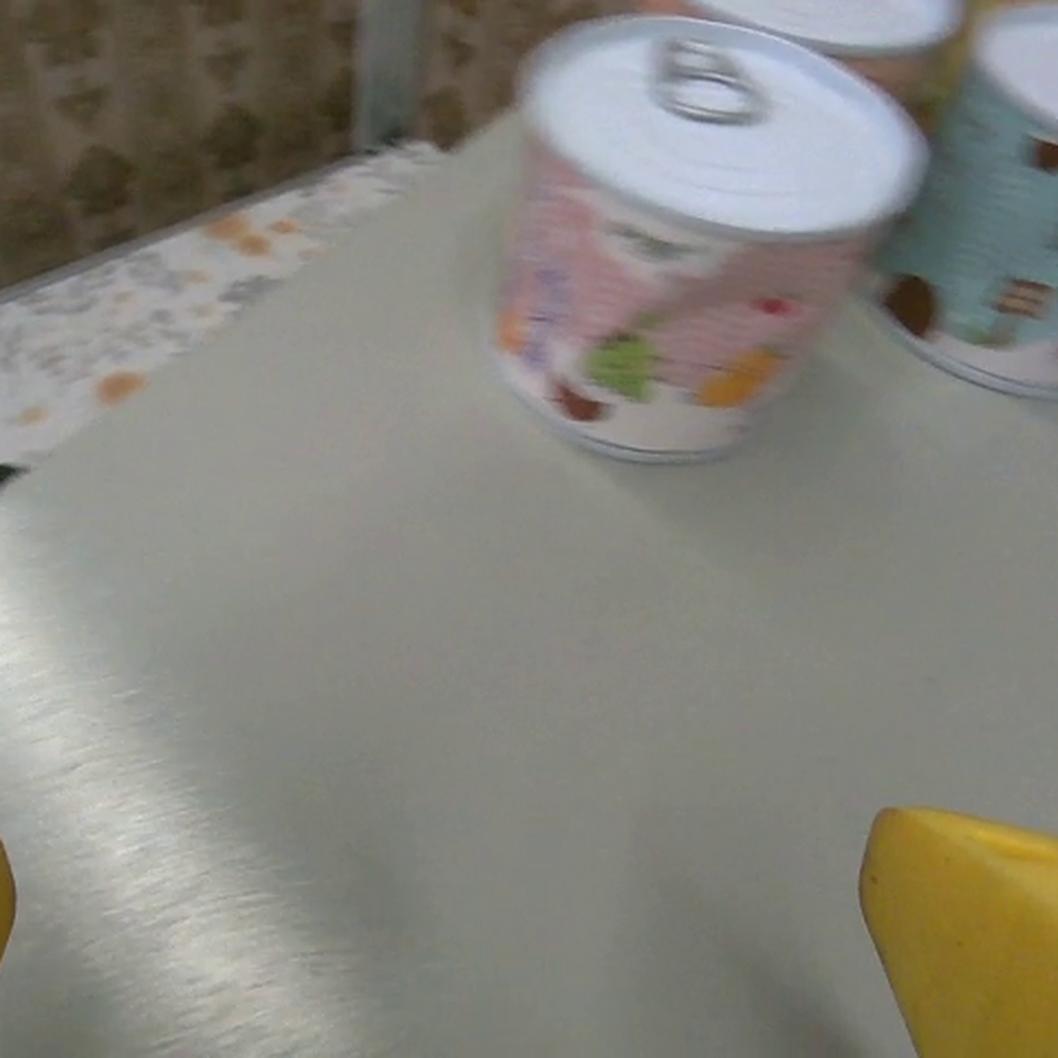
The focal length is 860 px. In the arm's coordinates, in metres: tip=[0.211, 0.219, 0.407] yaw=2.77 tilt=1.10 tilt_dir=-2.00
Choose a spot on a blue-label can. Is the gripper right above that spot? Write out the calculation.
Blue-label can: pixel (1001, 274)
Where the gripper would land: (408, 944)
Error right in the image ≈ 0.139 m
Error up in the image ≈ 0.139 m
Image right, in the arm's axes = (cos(yaw), sin(yaw)) = (cos(2.77), sin(2.77)) = (-0.932, 0.363)
Image up, in the arm's axes = (-sin(yaw), cos(yaw)) = (-0.363, -0.932)
Move = error right × image right + error up × image up = 0.139 × (-0.932, 0.363) + 0.139 × (-0.363, -0.932) = (-0.180, -0.079) m
Goal = tip + move = (0.211, 0.219) + (-0.180, -0.079) = (0.031, 0.140) m
Distance to move = √((-0.180)² + (-0.079)²) = 0.197 m
Lined up (within 0.02 m)? 0.197 ≥ 0.02, so no
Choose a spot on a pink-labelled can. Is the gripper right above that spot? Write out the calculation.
Pink-labelled can: pixel (717, 177)
Where the gripper would land: (408, 944)
Error right in the image ≈ 0.052 m
Error up in the image ≈ 0.115 m
Image right, in the arm's axes = (cos(yaw), sin(yaw)) = (cos(2.77), sin(2.77)) = (-0.932, 0.363)
Image up, in the arm's axes = (-sin(yaw), cos(yaw)) = (-0.363, -0.932)
Move = error right × image right + error up × image up = 0.052 × (-0.932, 0.363) + 0.115 × (-0.363, -0.932) = (-0.090, -0.088) m
Goal = tip + move = (0.211, 0.219) + (-0.090, -0.088) = (0.121, 0.131) m
Distance to move = √((-0.090)² + (-0.088)²) = 0.126 m
Lined up (within 0.02 m)? 0.126 ≥ 0.02, so no
